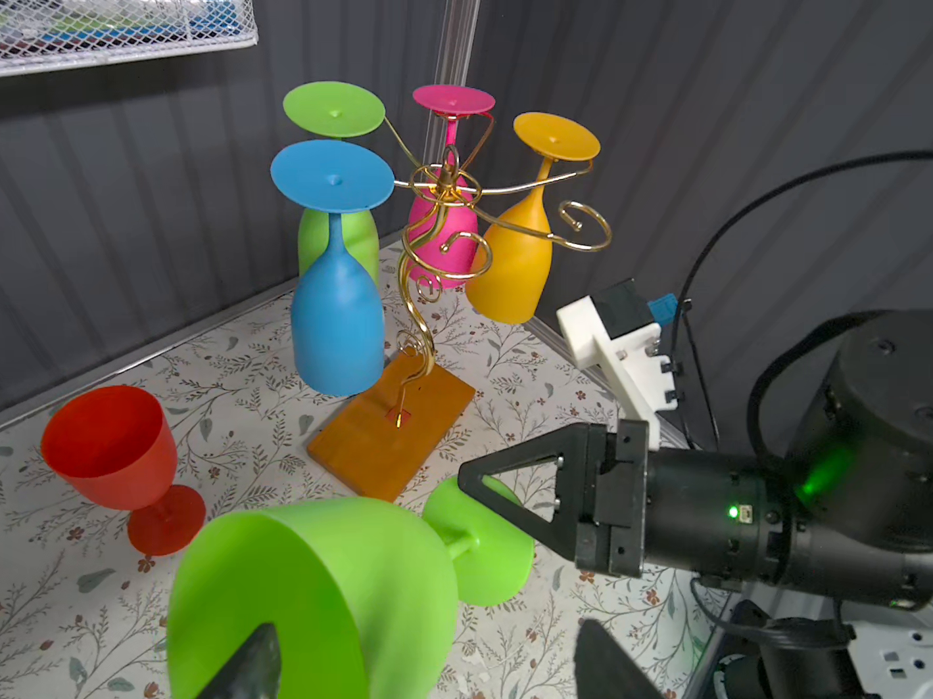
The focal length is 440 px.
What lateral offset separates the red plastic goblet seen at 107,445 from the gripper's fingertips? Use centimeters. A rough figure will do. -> Left 28 cm
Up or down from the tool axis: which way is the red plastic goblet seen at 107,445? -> Down
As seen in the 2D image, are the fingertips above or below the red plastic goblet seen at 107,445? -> Below
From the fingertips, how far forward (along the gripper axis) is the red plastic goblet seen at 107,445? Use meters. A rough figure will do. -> 0.27 m
